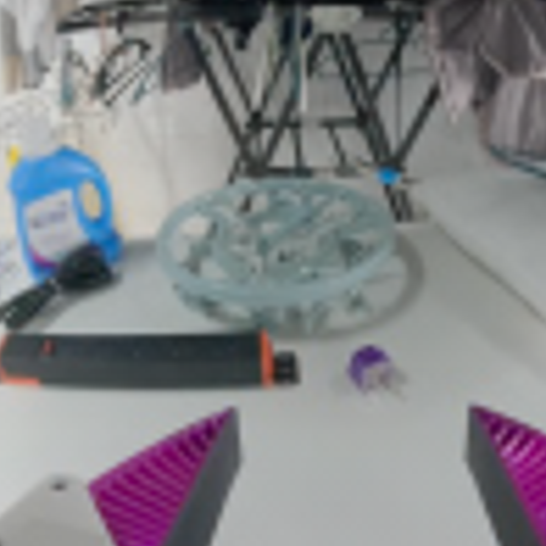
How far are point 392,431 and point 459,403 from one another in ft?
0.269

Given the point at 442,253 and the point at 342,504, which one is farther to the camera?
the point at 442,253

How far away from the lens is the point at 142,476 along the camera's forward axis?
0.118 meters

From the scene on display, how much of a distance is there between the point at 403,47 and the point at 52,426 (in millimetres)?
1589

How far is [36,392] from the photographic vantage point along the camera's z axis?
499 millimetres

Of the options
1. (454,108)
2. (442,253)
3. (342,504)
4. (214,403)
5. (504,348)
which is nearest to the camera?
(342,504)

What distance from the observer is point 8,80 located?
3.196 feet

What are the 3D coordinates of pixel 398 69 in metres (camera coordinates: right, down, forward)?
(0.454, -0.764, 1.675)

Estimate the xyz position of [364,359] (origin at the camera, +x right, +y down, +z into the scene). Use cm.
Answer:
(9.1, 8.9, 48.6)

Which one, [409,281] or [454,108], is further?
[454,108]

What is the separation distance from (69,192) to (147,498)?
0.592 metres

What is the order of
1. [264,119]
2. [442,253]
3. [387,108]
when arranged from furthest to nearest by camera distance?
[387,108]
[264,119]
[442,253]

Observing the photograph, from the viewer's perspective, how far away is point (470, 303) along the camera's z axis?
0.609 metres

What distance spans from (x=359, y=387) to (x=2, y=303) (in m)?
0.462

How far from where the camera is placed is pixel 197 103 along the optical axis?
5.615 ft

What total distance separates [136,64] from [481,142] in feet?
3.160

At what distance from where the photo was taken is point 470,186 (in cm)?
65.1

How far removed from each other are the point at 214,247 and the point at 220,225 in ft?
0.168

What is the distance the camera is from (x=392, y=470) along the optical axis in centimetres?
41.4

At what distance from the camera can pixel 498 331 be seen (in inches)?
22.00

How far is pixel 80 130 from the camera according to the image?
1.110 meters

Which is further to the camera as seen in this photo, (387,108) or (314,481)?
(387,108)

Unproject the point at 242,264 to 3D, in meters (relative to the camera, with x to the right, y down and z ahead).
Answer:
(-0.039, -0.010, 0.614)
